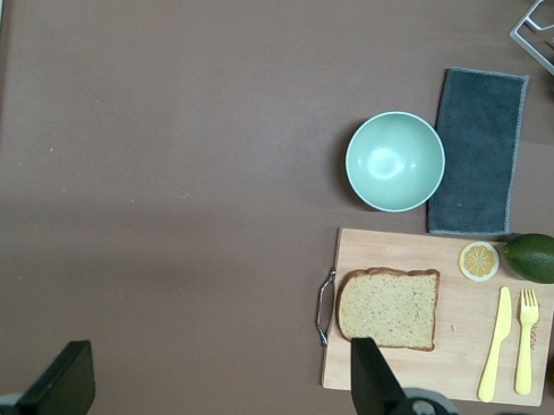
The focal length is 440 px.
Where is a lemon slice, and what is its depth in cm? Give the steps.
Position in the image: (479, 257)
Endpoints: (459, 261), (499, 261)
Apparent size = 499 - 459 = 40 px
Physical size ≈ 5.8 cm
Depth = focal length · physical size / apparent size = 440 · 5.8 / 40 = 63.8 cm
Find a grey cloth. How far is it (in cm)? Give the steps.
Position in the image: (482, 102)
Endpoints: (467, 233), (486, 71)
Apparent size = √((486 - 467)² + (233 - 71)²) = 163 px
Physical size ≈ 23.6 cm
Depth = focal length · physical size / apparent size = 440 · 23.6 / 163 = 63.7 cm
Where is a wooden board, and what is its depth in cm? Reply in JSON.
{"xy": [449, 370], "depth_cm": 63.7}
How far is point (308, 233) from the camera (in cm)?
63.4
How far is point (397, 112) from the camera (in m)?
0.585
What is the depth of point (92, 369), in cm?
14.9
